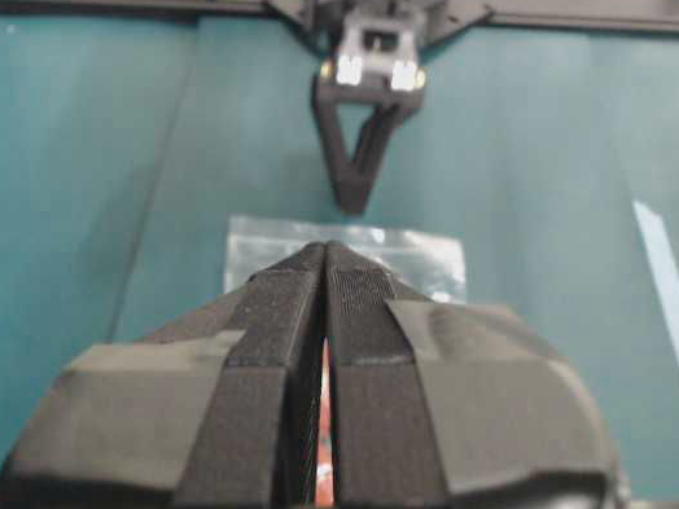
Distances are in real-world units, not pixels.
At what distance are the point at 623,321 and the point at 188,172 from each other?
29.3 centimetres

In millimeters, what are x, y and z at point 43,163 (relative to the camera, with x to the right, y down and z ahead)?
(-202, -62, 563)

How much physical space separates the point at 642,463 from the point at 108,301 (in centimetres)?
30.6

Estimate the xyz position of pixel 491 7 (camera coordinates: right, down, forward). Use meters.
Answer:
(0.129, -0.210, 0.691)

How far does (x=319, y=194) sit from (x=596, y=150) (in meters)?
0.20

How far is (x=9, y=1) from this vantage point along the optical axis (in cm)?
68.5

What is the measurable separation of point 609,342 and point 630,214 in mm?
111

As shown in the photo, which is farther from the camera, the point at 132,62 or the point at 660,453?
the point at 132,62

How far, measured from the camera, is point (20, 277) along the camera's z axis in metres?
0.49

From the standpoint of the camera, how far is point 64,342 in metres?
0.46

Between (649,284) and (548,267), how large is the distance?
0.201ft

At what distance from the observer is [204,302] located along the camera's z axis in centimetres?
48.1

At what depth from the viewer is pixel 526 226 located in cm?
53.1

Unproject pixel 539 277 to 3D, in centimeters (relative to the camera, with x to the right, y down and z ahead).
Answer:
(12.2, 1.4, 50.1)

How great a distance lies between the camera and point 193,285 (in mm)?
489

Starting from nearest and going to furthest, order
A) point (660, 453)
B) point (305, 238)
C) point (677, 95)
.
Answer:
point (660, 453) → point (305, 238) → point (677, 95)

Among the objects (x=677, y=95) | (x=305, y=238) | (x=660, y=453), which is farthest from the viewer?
(x=677, y=95)

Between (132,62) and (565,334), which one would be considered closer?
(565,334)

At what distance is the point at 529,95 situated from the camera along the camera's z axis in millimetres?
627

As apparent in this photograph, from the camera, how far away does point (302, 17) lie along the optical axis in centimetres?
66.8

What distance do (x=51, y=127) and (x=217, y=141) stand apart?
122mm

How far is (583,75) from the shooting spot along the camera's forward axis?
0.65 m

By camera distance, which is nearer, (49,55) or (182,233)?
(182,233)
